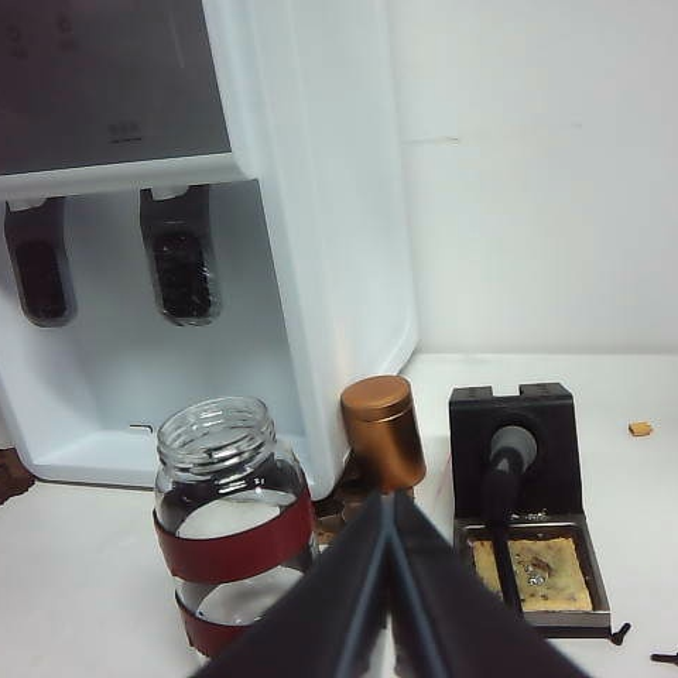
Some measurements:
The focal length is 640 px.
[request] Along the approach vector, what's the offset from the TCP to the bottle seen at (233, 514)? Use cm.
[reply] 11.5
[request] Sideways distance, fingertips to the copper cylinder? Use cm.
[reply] right: 0.5
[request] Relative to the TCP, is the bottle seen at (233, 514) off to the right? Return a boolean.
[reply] False
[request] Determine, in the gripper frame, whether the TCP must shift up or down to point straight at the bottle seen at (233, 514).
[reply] down
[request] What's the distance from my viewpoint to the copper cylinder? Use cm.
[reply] 40.4
